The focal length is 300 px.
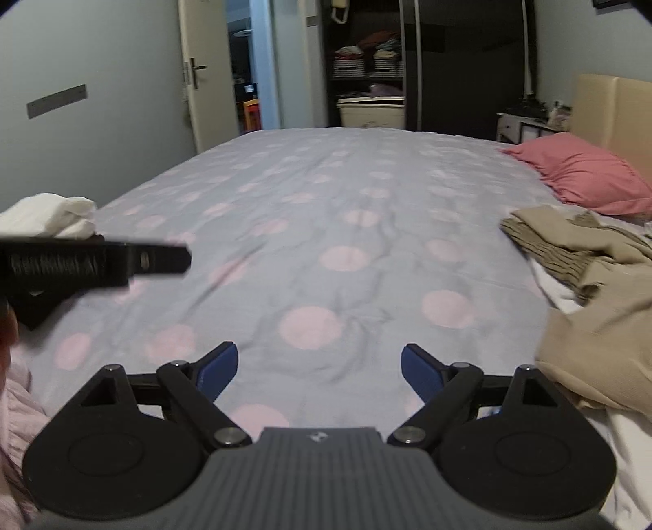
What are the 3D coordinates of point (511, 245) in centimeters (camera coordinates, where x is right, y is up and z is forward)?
(34.6, 5.2, 47.7)

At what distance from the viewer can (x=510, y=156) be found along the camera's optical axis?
106.3 centimetres

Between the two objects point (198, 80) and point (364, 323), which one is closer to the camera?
point (364, 323)

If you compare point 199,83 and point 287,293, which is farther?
point 199,83

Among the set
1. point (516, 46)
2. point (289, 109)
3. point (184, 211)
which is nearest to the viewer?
point (184, 211)

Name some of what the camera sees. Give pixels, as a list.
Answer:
- folded white cloth (53, 215)

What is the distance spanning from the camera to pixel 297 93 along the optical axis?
3248 millimetres

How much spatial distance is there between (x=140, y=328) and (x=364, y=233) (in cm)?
38.9

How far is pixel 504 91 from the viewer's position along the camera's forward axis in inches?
68.76

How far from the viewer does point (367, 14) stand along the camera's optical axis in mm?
2059

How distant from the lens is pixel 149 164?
1.773m

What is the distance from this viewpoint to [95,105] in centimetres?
122.2

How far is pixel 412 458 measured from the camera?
0.047 meters

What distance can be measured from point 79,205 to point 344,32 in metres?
2.877

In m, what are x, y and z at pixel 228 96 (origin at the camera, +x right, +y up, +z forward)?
(-0.828, 1.590, 2.315)

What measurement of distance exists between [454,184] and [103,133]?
188.6 cm

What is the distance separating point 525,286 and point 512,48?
7.991 ft

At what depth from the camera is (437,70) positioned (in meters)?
1.855
